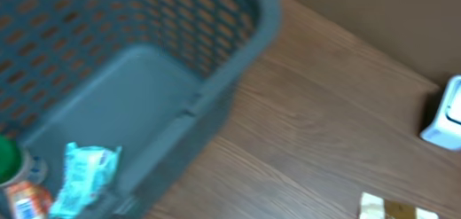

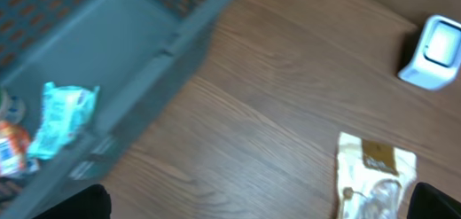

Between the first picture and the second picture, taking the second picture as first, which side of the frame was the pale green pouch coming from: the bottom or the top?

The top

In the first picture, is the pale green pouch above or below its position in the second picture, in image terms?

Below

